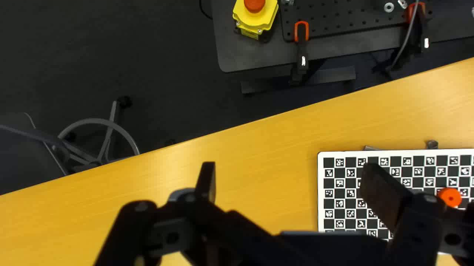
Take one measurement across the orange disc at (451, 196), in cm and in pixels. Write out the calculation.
Physical size ≈ 4.0 cm
Edges: (443, 188), (459, 205)
Size in the image = √((459 − 443)² + (205 − 188)²) = 23 px
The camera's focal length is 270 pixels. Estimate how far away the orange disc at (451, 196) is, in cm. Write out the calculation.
Distance from the camera = focal length × physical size / size in the image = 270 × 4.0 / 23 = 47.0 cm
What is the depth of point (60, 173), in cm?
96.2
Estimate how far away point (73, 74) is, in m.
1.751
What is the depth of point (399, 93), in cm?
51.0
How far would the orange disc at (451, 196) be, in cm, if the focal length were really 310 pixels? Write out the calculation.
Distance from the camera = focal length × physical size / size in the image = 310 × 4.0 / 23 = 53.9 cm
